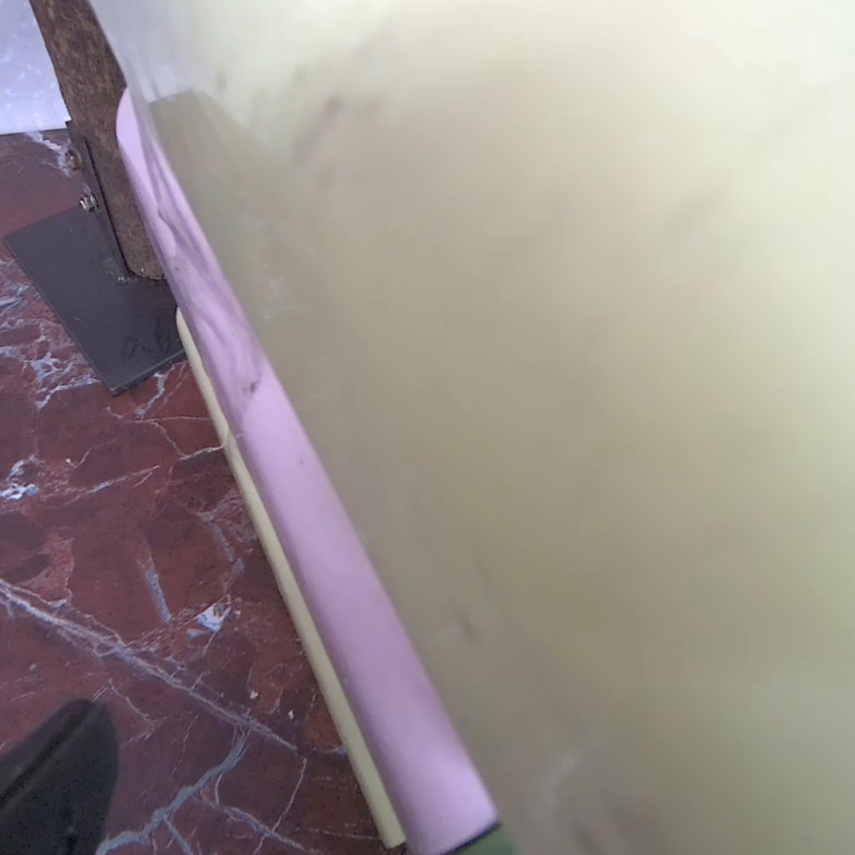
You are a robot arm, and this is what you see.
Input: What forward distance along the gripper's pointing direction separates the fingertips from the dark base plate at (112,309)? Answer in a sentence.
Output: To be level with the dark base plate at (112,309), the gripper must still advance 9.4 in.
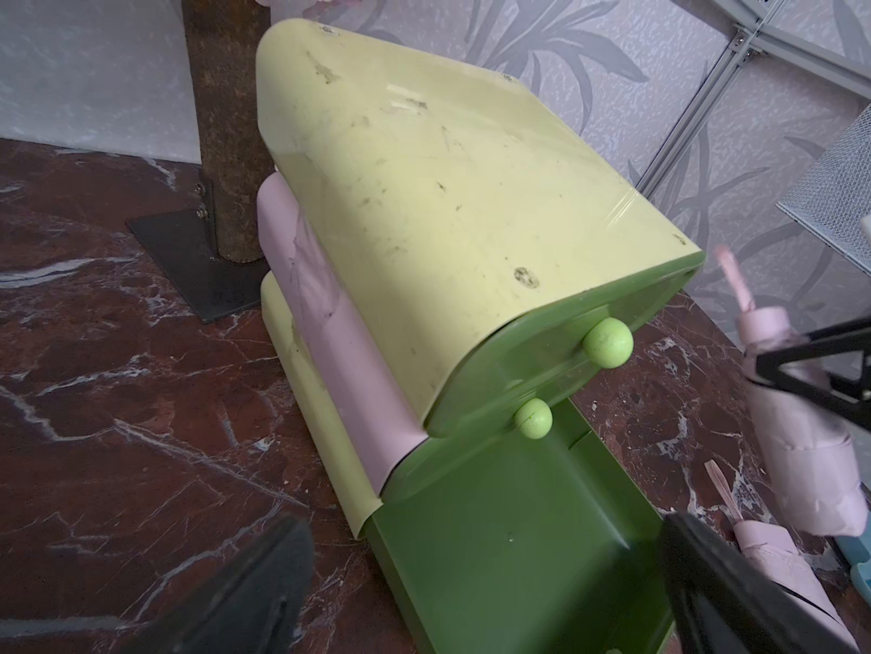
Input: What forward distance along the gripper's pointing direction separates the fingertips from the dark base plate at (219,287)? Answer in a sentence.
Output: To be level with the dark base plate at (219,287), the gripper must still advance 10.0 in.
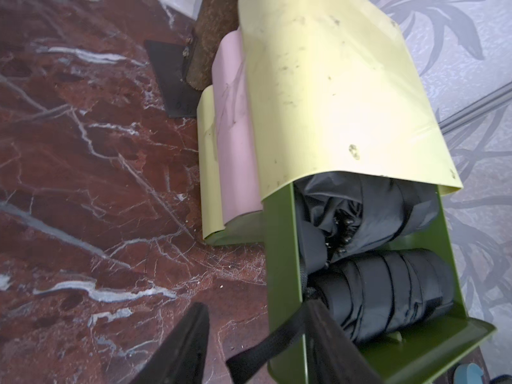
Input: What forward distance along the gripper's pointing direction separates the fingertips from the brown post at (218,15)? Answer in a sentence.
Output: To be level with the brown post at (218,15), the gripper must still advance 10.6 in.
